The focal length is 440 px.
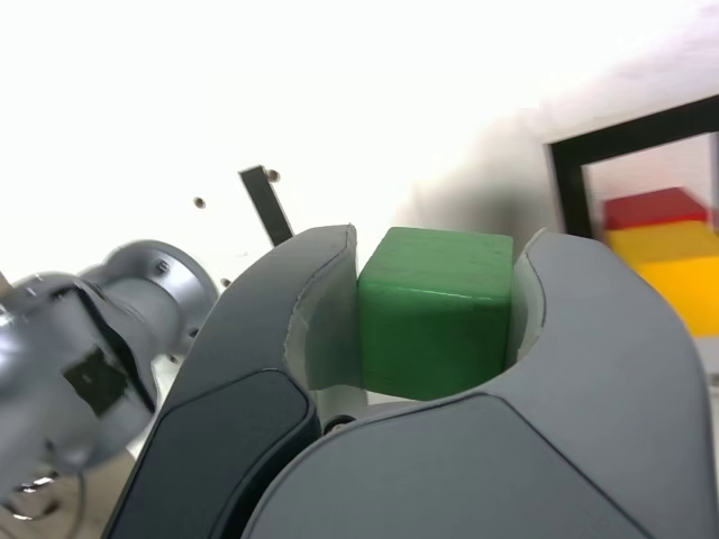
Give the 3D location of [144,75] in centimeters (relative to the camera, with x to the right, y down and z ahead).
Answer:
(-13.7, -12.6, 28.2)

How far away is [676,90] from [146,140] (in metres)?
0.32

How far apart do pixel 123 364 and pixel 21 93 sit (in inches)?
8.16

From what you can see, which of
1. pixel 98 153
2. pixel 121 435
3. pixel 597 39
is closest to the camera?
pixel 597 39

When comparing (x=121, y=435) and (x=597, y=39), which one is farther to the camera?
(x=121, y=435)

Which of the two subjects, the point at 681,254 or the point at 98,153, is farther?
the point at 98,153

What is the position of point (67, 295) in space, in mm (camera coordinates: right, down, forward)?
(-173, 15, 261)

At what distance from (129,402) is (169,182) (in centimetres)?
15.3

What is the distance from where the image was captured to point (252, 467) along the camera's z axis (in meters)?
0.06

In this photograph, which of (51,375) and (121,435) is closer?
(51,375)

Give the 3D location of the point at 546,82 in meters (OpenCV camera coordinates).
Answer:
(0.102, -0.100, 0.232)

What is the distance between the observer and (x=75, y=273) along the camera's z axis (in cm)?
37.7

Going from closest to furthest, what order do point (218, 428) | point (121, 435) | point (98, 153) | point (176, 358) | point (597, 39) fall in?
point (218, 428), point (597, 39), point (121, 435), point (98, 153), point (176, 358)

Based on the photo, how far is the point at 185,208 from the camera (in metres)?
0.32

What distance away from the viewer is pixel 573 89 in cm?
23.1

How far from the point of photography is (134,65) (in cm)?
28.0

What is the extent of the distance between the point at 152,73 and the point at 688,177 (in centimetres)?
32.5

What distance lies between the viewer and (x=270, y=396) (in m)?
0.07

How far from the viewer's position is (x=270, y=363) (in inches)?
2.98

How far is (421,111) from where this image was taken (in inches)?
9.98

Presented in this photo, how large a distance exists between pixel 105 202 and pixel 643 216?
1.179 ft

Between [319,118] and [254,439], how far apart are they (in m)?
0.24

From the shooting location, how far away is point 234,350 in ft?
0.26
